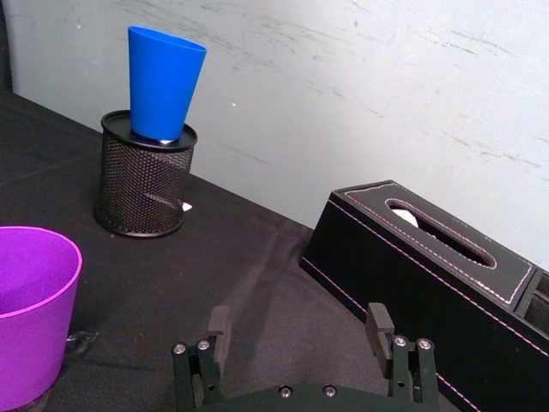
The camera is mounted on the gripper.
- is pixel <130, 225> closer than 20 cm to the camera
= No.
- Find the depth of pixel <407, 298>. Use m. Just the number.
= 0.291
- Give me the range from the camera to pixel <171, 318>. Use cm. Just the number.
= 26.1
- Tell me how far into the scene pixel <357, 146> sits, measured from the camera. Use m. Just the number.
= 0.652
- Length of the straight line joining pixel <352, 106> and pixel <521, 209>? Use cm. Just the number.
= 35.3
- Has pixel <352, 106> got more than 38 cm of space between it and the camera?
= Yes.
